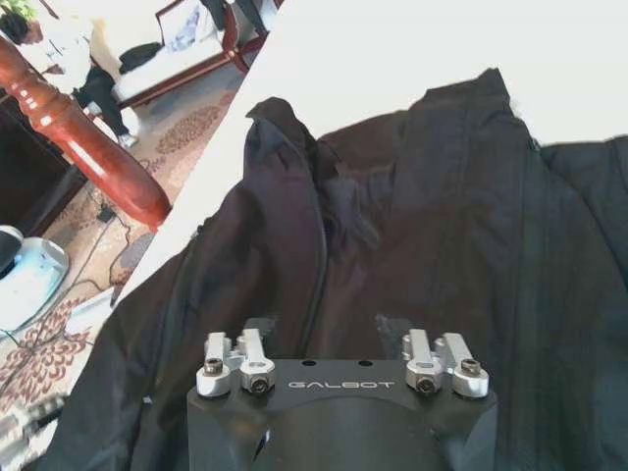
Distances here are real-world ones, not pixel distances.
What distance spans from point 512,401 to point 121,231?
236.7cm

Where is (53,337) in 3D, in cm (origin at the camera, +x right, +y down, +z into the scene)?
(-121.4, 46.9, 180.7)

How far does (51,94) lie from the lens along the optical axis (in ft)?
2.225

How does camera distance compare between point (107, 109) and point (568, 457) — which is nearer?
point (568, 457)

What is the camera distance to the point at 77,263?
88.02 inches

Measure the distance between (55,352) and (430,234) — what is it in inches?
75.38

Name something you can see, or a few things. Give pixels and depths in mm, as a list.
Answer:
- dark fabric [412,196]: 392 mm

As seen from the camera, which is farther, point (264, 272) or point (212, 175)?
point (212, 175)

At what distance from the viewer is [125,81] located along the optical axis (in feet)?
11.120

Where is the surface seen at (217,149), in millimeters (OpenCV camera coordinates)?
(-178, -173, 746)

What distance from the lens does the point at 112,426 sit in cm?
30.2

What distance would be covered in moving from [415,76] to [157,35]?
382.8 centimetres

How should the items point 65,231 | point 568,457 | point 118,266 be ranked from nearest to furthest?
point 568,457 → point 118,266 → point 65,231

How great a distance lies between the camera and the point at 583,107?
0.408 m

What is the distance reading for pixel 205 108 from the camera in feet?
10.111

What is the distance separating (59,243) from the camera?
256.3cm

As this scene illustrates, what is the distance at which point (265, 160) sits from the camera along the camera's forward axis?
47.9 cm

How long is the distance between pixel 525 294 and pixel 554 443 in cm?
10.0
